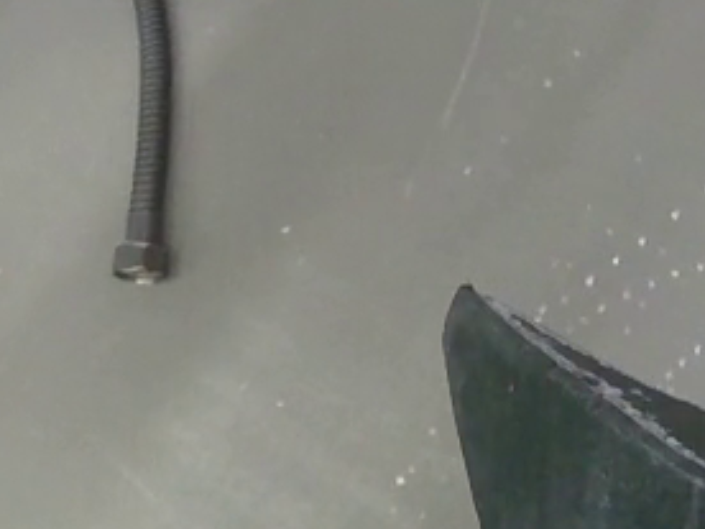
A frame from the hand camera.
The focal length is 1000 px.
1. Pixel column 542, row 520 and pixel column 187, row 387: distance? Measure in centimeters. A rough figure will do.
31 centimeters.
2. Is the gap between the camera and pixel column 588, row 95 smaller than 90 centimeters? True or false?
True.
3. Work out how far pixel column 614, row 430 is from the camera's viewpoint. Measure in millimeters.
103 millimeters.
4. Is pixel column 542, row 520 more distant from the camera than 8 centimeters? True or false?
True.
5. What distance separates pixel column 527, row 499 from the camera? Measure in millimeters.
126 millimeters.
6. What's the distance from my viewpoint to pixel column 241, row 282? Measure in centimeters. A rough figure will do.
43 centimeters.
